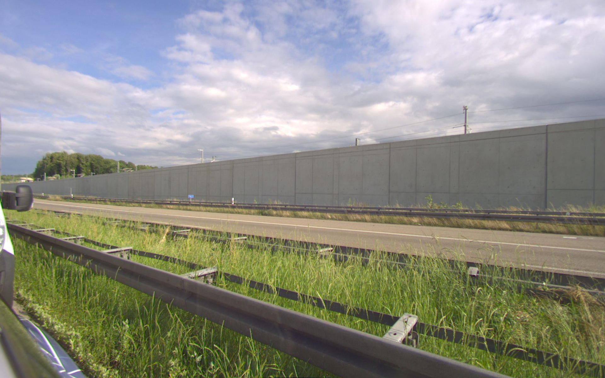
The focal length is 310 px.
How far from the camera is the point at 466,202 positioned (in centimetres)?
2177

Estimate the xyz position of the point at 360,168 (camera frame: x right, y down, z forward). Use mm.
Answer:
(5370, -1583, 27095)

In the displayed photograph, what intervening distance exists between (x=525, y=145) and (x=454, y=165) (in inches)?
166

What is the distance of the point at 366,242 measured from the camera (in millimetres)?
10644

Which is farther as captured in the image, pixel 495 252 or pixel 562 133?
pixel 562 133

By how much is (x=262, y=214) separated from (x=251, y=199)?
1052cm

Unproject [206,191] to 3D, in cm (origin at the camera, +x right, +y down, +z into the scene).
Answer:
(-1206, 48, 4152)

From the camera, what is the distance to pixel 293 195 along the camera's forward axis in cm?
3188

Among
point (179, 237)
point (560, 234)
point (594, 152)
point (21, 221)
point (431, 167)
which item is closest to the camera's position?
point (179, 237)

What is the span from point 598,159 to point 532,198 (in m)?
3.70

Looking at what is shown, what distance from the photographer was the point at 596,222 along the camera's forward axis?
43.2 feet

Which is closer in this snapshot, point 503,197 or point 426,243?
point 426,243

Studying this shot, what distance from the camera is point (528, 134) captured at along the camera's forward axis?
771 inches

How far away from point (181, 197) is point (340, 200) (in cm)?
2685

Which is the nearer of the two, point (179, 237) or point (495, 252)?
point (179, 237)

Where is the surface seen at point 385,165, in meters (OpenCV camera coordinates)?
(7.16, -1.78, 25.59)

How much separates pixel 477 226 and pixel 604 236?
4555mm

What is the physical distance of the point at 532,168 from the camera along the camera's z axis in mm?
19481

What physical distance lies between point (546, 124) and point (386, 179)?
10701 mm

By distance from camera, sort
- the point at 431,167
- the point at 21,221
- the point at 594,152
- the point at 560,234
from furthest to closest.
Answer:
the point at 431,167 > the point at 594,152 > the point at 560,234 > the point at 21,221

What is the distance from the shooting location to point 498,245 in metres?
10.2

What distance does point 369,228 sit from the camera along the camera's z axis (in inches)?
608

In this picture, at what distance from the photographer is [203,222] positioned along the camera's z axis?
18.3 meters
